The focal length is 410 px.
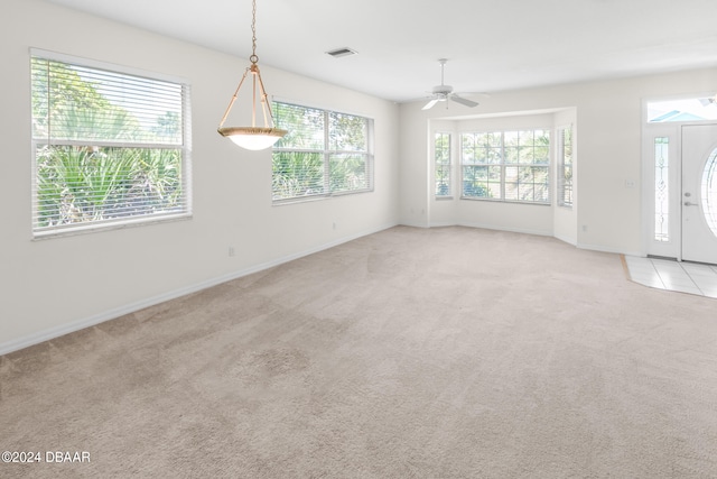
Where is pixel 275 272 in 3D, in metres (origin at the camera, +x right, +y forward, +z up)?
(-1.12, 5.54, -0.43)

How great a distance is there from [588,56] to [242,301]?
16.4 feet

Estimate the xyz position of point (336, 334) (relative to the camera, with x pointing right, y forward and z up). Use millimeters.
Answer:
(-183, 3475, -799)

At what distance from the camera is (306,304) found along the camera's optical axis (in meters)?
4.24

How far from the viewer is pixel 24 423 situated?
2268 mm

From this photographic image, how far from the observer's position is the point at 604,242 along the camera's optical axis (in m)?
6.64

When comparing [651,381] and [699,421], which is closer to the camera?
[699,421]

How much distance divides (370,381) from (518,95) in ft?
21.3

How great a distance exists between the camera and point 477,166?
899 cm

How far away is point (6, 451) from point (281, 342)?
1723 millimetres

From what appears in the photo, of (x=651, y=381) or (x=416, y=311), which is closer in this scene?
(x=651, y=381)

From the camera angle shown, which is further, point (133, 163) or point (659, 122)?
point (659, 122)

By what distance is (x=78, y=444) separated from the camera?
208cm

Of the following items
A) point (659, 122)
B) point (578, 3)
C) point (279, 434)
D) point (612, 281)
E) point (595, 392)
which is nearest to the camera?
point (279, 434)

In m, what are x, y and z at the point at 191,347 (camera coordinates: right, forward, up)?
(-1.31, 3.25, -0.84)

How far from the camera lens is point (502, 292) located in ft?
15.0

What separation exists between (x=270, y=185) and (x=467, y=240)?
12.4 feet

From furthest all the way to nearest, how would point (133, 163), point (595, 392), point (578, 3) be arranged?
point (133, 163), point (578, 3), point (595, 392)

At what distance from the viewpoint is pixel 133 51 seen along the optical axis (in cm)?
395

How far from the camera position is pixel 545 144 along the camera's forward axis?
8023 millimetres

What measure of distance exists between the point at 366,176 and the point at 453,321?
4936mm

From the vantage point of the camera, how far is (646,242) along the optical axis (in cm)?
626

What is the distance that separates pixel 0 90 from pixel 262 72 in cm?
294
